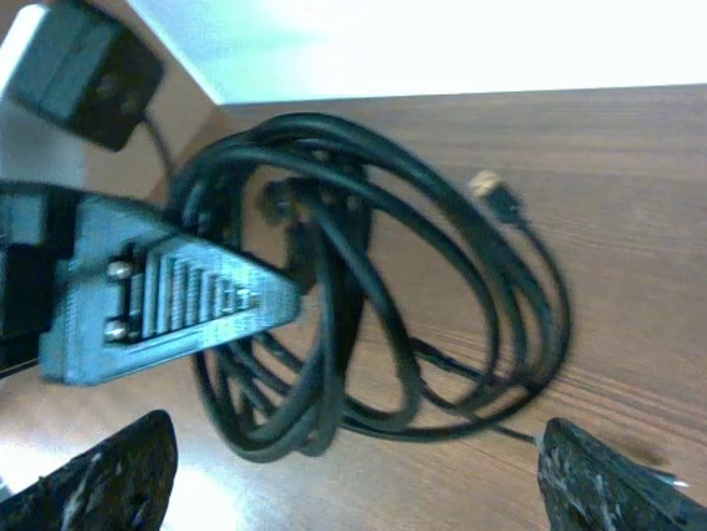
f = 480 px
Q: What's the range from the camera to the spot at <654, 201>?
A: 49.6 cm
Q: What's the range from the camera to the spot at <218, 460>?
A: 56.3 cm
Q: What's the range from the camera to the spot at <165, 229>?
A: 16.6 cm
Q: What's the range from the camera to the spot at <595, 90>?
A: 61.6 cm
